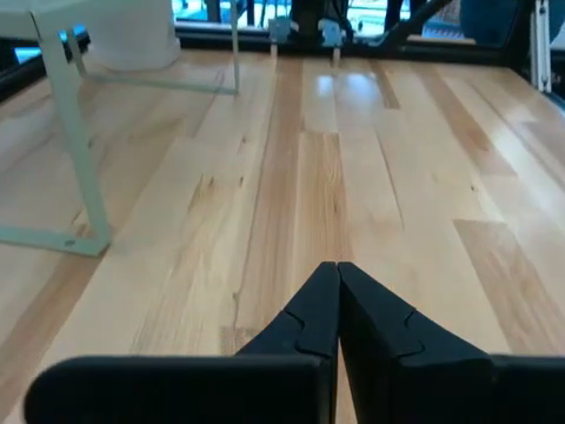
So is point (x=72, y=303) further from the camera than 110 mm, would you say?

Yep

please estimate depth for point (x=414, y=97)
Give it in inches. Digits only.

21.2

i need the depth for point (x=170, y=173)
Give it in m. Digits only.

0.363

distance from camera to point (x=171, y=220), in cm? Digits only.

30.8

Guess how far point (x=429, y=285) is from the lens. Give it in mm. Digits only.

259

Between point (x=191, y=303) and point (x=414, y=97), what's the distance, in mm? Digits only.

444

